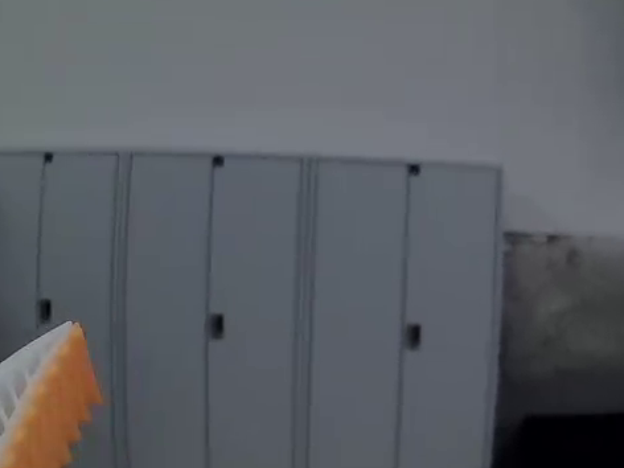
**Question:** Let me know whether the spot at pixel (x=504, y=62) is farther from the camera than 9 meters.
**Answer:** No

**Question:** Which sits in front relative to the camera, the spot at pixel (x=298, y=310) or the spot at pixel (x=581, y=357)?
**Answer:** spot at pixel (x=298, y=310)

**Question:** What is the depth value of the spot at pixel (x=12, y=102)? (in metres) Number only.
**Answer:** 3.76

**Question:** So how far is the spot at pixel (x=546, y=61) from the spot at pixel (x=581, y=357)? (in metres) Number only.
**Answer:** 1.61

